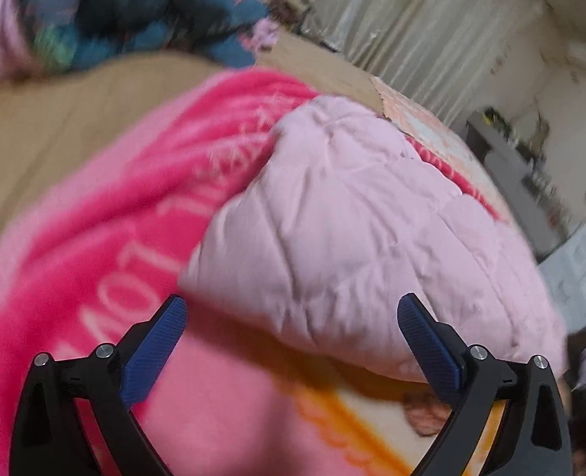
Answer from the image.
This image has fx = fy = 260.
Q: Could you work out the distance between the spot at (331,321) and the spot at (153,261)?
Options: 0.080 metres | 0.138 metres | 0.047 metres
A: 0.138 metres
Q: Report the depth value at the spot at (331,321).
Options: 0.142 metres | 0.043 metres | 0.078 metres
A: 0.142 metres
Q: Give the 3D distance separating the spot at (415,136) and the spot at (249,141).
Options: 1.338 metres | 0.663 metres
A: 0.663 metres
